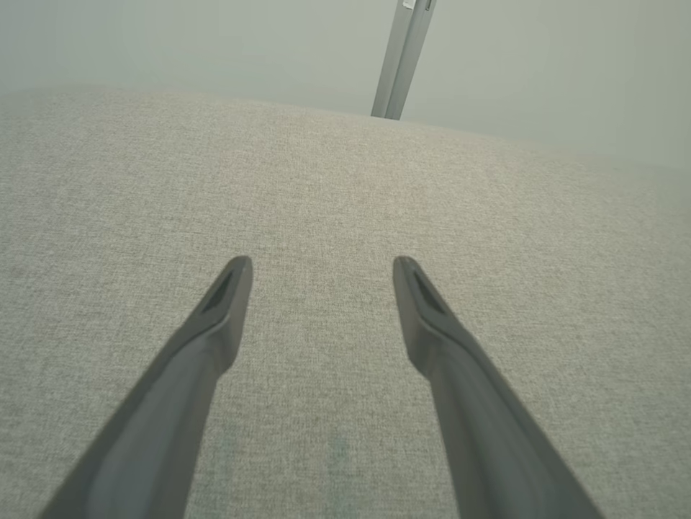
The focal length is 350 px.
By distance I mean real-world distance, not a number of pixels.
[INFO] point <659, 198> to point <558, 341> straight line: 32.5 cm
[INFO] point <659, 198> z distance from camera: 41.5 cm
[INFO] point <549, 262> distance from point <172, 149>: 31.2 cm
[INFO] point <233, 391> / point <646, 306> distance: 28.1 cm
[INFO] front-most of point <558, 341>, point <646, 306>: Point <558, 341>
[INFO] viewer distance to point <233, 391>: 15.9 cm
